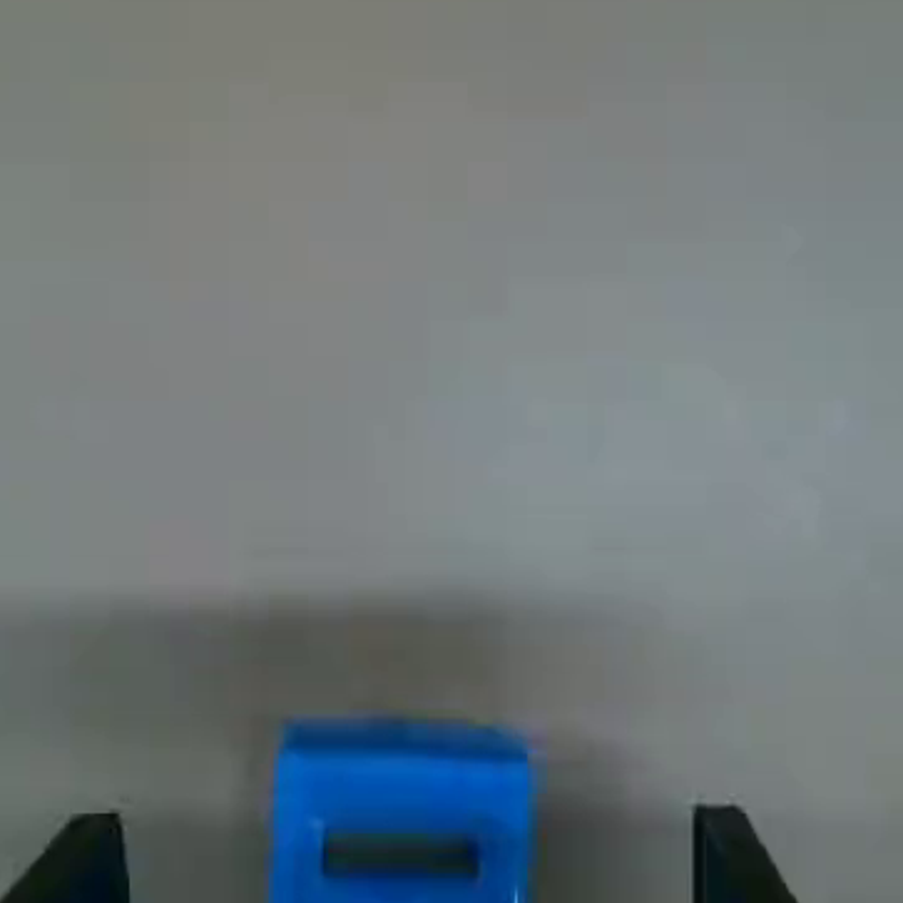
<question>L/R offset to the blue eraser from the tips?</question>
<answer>0.4 centimeters to the left.</answer>
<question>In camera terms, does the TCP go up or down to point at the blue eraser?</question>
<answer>Down.</answer>
